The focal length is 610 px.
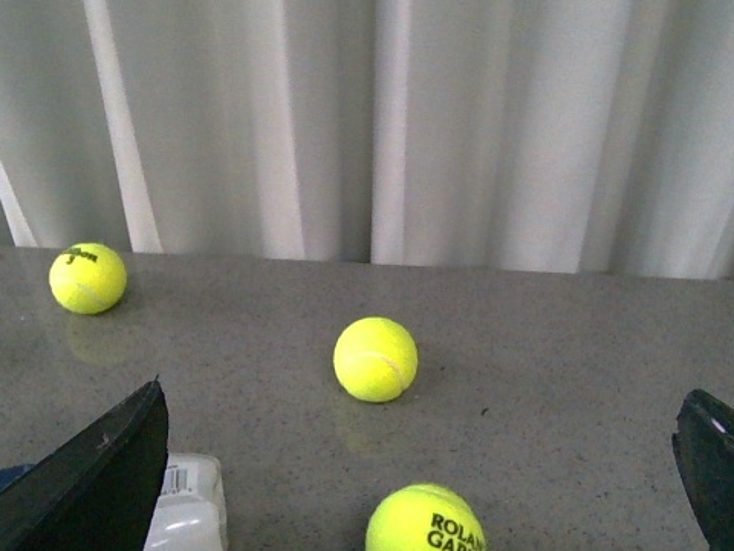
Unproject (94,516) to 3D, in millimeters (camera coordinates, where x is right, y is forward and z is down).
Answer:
(-35, 78, 31)

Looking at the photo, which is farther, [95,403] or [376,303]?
[376,303]

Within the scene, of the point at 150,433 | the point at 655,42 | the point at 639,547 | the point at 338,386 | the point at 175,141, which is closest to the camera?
the point at 150,433

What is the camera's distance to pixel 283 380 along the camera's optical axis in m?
0.524

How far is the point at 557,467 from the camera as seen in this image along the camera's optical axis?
0.445 meters

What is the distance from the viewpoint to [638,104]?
60.8 cm

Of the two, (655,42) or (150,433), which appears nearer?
(150,433)

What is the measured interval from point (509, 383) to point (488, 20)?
0.337 meters

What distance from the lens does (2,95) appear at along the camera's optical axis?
61.8cm

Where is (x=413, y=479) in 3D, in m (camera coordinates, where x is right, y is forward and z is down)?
(0.033, 0.433, 0.145)

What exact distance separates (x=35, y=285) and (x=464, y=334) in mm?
457

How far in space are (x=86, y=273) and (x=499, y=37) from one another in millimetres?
452

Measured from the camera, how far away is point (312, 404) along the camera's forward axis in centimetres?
49.8

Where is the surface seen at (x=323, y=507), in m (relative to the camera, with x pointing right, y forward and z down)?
(-0.029, 0.412, 0.156)

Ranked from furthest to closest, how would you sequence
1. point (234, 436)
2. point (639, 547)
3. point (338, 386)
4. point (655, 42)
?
point (655, 42)
point (338, 386)
point (234, 436)
point (639, 547)

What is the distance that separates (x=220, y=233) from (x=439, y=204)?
263mm

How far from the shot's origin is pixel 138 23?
57.1cm

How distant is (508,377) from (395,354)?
120 millimetres

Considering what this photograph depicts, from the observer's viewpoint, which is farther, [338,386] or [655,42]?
[655,42]

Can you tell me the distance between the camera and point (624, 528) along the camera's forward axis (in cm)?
40.0

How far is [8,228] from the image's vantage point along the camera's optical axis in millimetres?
736

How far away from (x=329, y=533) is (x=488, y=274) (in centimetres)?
37.2

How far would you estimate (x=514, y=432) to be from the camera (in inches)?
18.67
